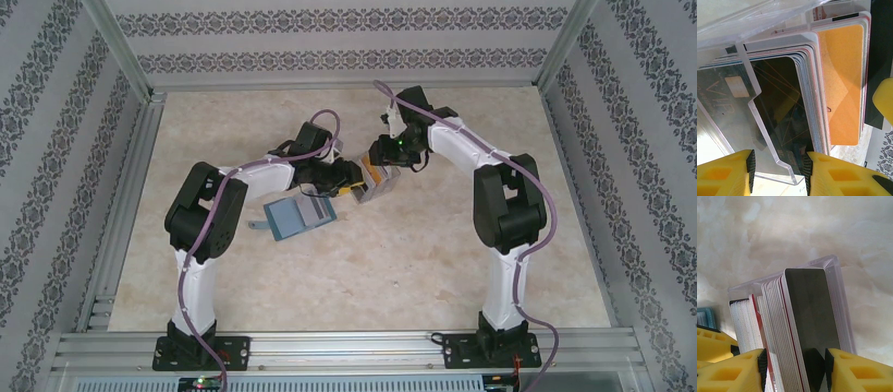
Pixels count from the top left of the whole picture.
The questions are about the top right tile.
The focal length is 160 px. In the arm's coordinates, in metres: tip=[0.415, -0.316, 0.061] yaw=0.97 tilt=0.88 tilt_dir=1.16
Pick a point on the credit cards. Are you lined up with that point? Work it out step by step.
Credit cards: pixel (842, 81)
Spot straight below the gripper: (779, 157)
Gap right in the picture ≈ 0.032 m
Gap up in the picture ≈ 0.042 m
Picture right, in the arm's axes = (cos(yaw), sin(yaw)) = (cos(0.97), sin(0.97)) = (0.565, 0.825)
Picture up, in the arm's axes = (-sin(yaw), cos(yaw)) = (-0.825, 0.565)
Move = gap right × picture right + gap up × picture up = 0.032 × (0.565, 0.825) + 0.042 × (-0.825, 0.565) = (-0.017, 0.050) m
Target = tip + move = (0.415, -0.316) + (-0.017, 0.050) = (0.398, -0.266) m
Distance to move = √((-0.017)² + 0.050²) = 0.053 m
Lined up (within 0.02 m)? 0.053 ≥ 0.02, so no
